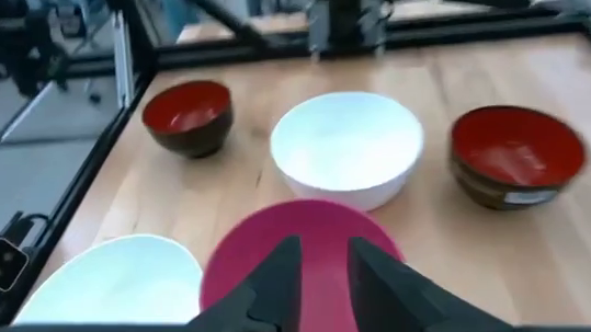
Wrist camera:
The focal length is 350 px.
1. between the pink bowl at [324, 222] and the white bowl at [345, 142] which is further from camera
The white bowl
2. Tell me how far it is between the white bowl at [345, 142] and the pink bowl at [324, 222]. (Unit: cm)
Roughly 17.2 cm
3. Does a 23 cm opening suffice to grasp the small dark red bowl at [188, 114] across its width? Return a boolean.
True
